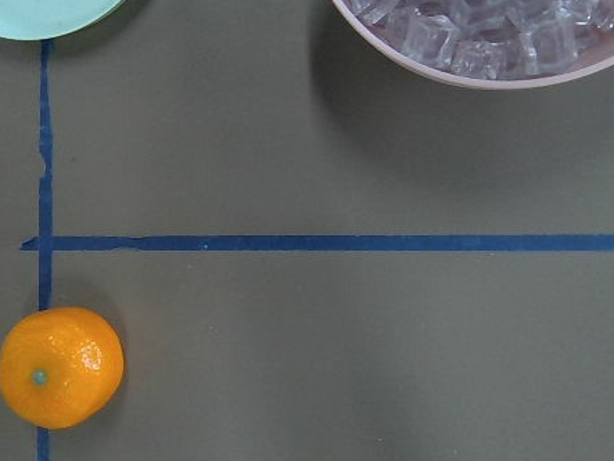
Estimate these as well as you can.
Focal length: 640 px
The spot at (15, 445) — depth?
It's roughly 43.4 cm from the lens.
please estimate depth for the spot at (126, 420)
It's roughly 42.6 cm from the lens.
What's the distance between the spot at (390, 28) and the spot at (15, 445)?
Just about 36.7 cm.
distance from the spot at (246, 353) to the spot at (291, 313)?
That's roughly 4.0 cm.
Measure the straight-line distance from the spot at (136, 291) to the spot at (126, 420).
About 8.6 cm, straight-line.
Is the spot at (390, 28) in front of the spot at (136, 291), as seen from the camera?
Yes.
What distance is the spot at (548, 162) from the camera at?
Its depth is about 39.7 cm.
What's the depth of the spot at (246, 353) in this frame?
Close to 41.7 cm.
